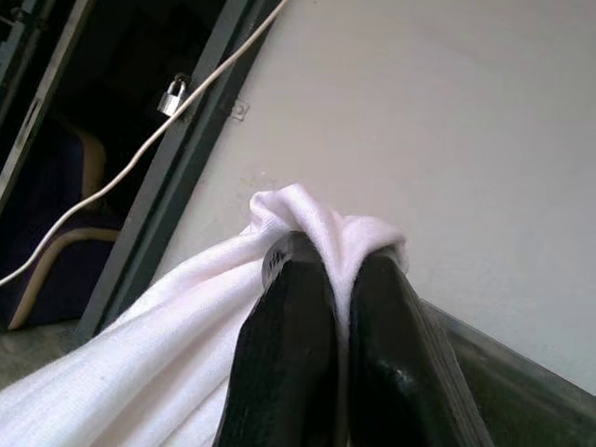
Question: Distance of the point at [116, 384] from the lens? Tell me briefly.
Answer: The camera sees the point at [116, 384] at a depth of 8.4 centimeters.

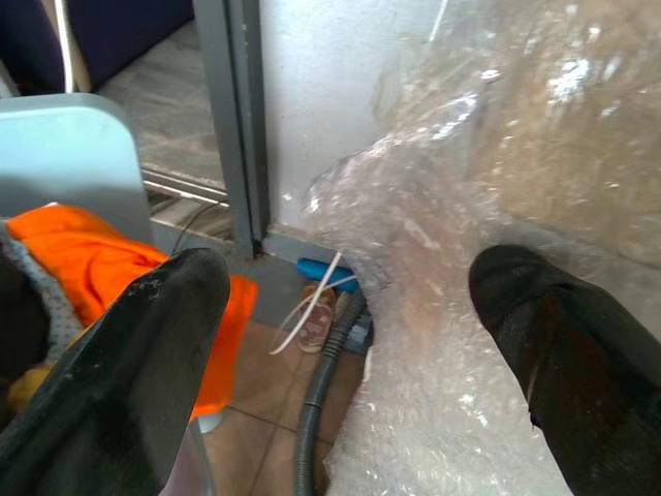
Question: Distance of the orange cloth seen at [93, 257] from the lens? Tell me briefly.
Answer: The camera sees the orange cloth seen at [93, 257] at a depth of 26.6 centimeters.

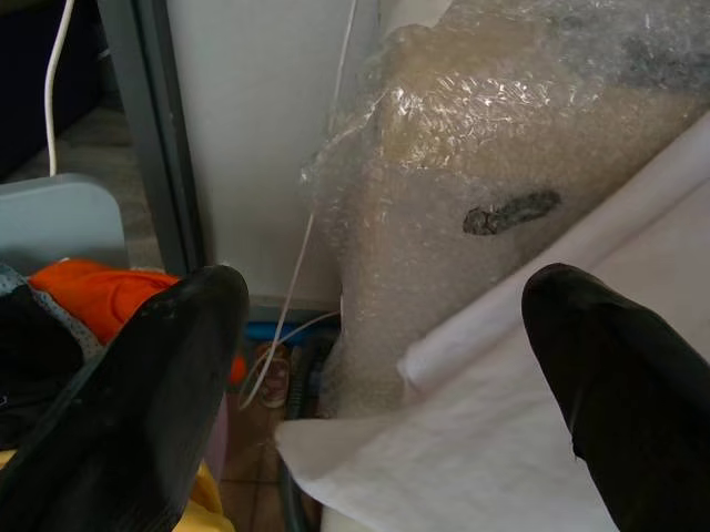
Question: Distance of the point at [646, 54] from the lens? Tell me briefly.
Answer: The camera sees the point at [646, 54] at a depth of 22.7 centimeters.

